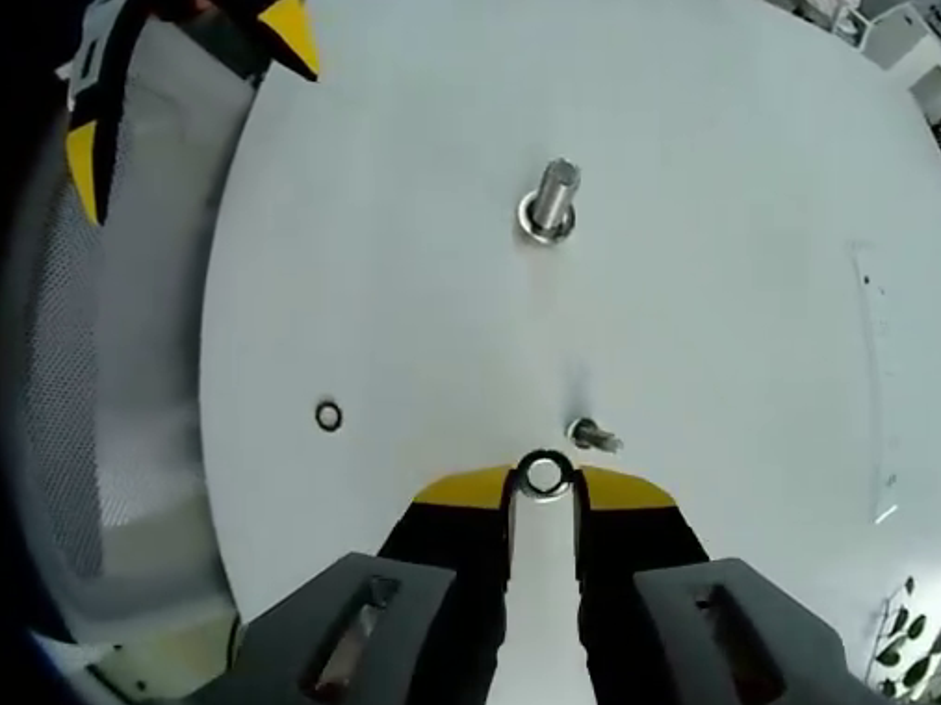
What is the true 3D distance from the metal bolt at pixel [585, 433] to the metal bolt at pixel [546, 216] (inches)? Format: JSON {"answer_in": 4.8}
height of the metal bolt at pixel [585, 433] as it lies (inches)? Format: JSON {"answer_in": 2.0}
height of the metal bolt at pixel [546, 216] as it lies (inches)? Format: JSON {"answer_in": 2.5}
